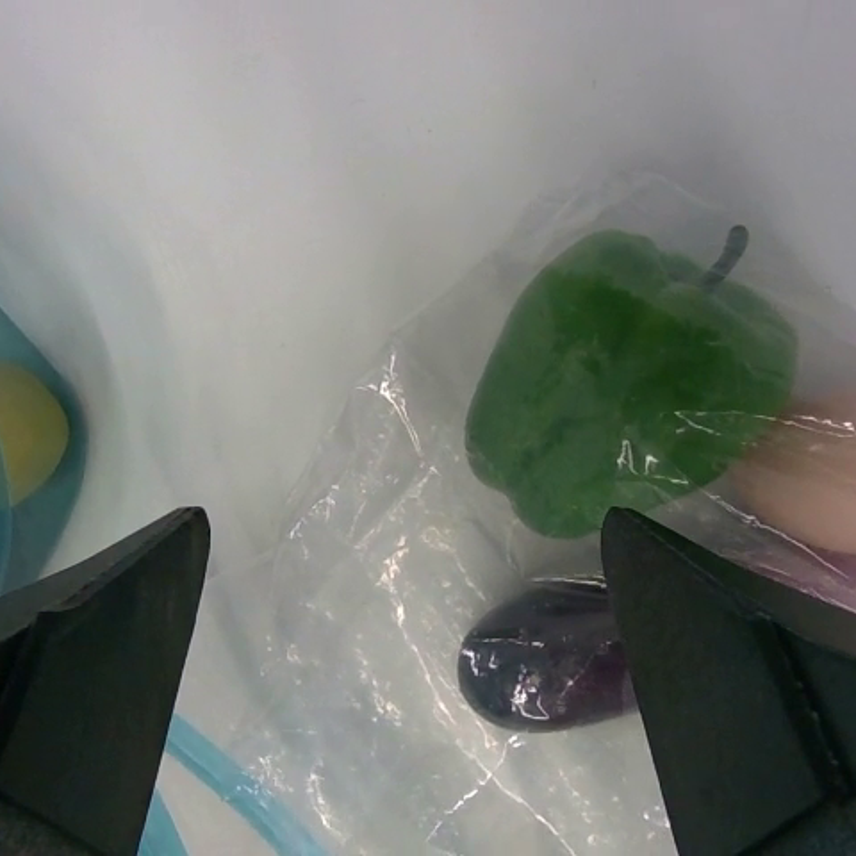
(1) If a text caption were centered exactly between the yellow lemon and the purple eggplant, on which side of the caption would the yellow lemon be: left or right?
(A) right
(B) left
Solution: (B)
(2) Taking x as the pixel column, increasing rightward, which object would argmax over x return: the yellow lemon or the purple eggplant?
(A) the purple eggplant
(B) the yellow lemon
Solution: (A)
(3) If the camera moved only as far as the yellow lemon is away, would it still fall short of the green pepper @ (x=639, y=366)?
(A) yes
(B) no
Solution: (B)
